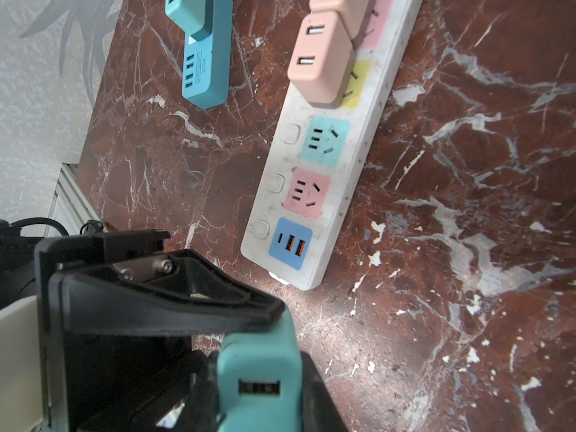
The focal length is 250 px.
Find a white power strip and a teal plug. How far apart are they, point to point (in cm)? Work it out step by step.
White power strip: at (322, 141), depth ≈ 20.2 cm
Teal plug: at (258, 365), depth ≈ 7.4 cm
Difference across the image ≈ 11.4 cm
Depth difference = 20.2 - 7.4 = 12.8 cm
Total distance = sqrt(difference across the image^2 + depth difference^2) = sqrt(11.4^2 + 12.8^2) = 17.1 cm
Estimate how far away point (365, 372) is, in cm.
20.4
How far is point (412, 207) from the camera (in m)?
0.191
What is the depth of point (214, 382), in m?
0.078
